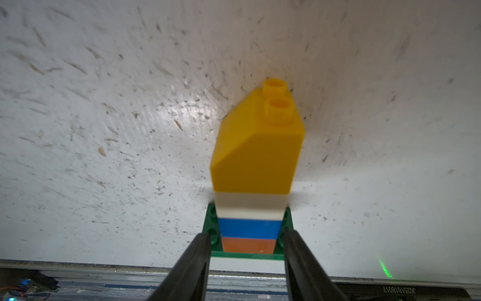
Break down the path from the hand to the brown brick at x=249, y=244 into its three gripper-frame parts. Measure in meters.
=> 0.00 m to the right / 0.01 m down / 0.01 m forward.
